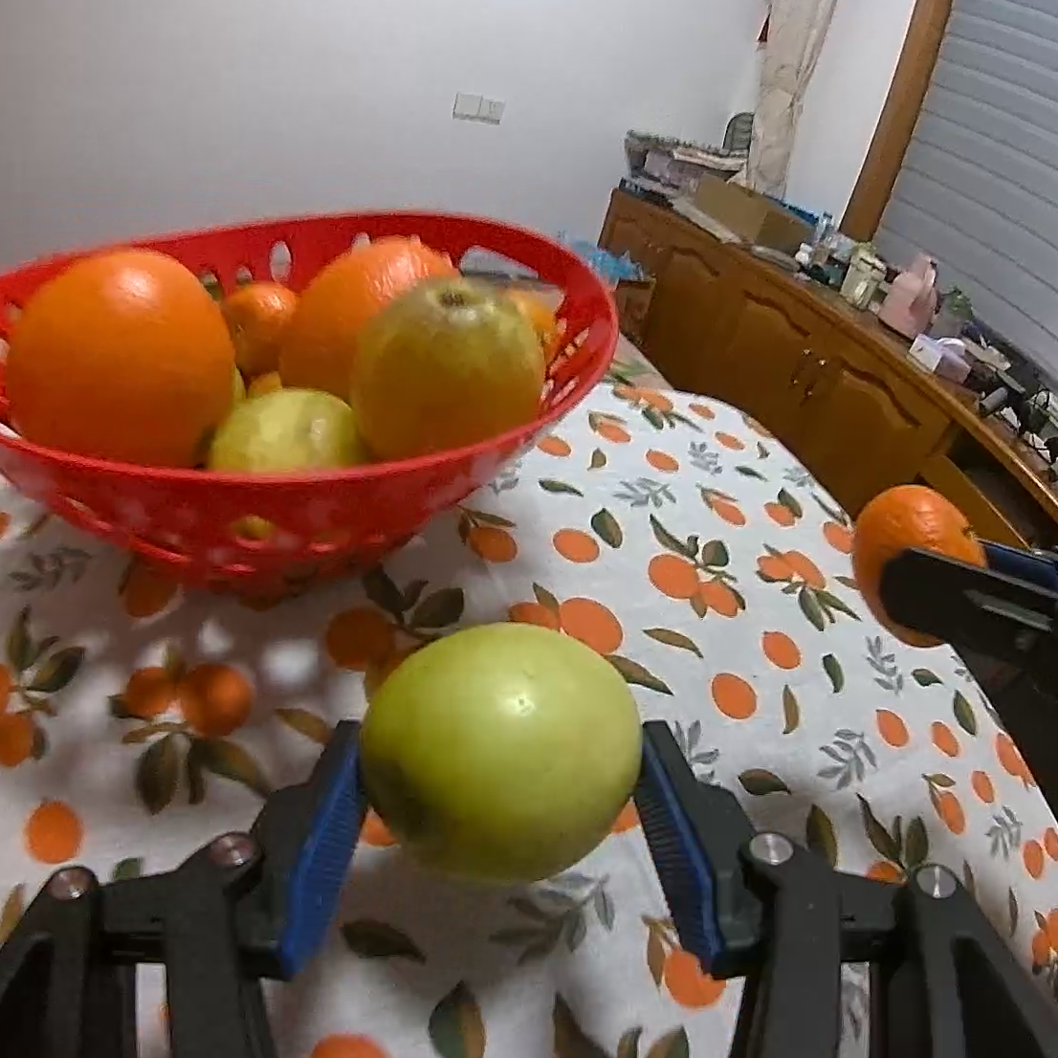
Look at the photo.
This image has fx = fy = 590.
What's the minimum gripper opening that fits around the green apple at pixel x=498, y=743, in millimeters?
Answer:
50
